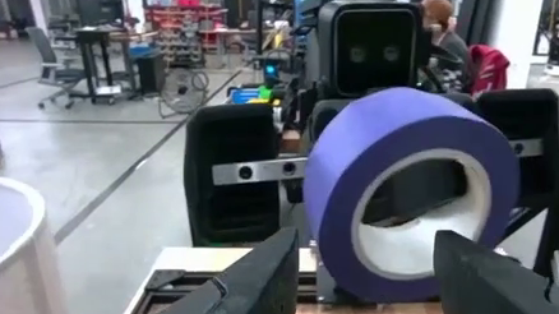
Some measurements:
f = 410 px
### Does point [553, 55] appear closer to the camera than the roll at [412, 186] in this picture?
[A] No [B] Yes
[A]

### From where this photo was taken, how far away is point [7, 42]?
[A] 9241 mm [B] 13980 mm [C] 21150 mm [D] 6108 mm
[D]

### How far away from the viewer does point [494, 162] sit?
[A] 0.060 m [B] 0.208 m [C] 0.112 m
[C]

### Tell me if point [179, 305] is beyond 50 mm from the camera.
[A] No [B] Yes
[B]

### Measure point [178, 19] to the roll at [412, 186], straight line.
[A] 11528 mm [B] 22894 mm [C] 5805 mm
[C]

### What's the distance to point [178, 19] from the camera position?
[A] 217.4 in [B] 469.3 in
[A]

